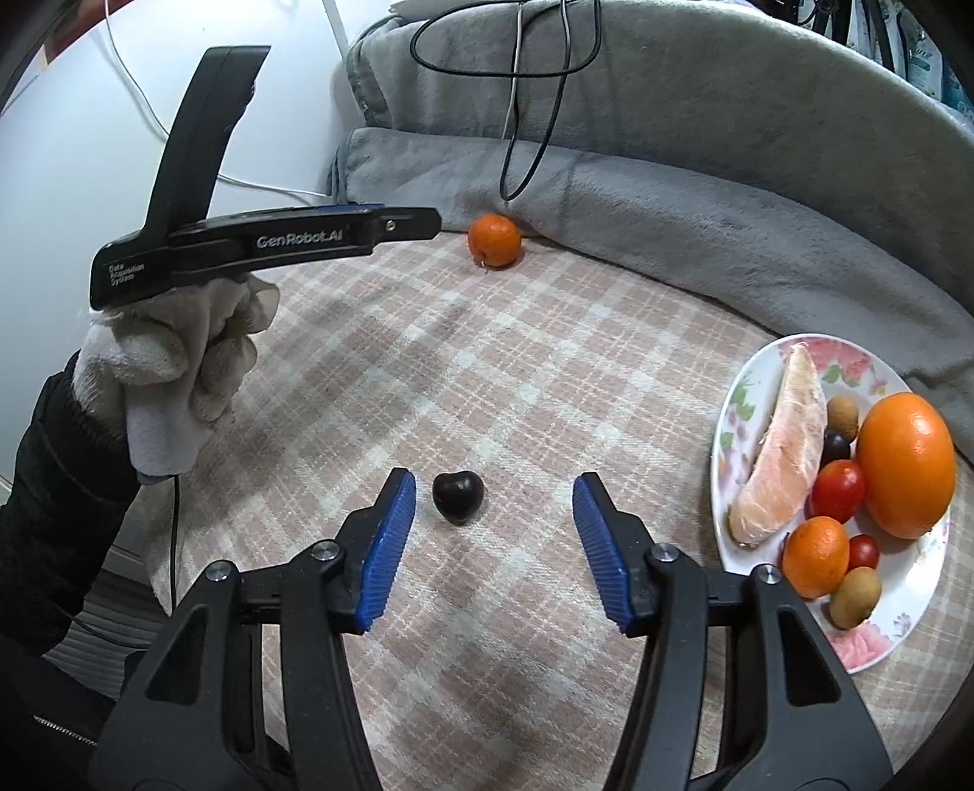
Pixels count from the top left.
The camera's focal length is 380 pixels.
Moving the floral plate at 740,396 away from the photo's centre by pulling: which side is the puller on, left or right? right
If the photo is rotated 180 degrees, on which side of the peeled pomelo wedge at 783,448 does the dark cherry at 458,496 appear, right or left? right
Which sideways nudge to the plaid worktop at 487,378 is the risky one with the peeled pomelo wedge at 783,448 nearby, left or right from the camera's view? right
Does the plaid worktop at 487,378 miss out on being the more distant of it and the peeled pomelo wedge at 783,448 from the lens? no
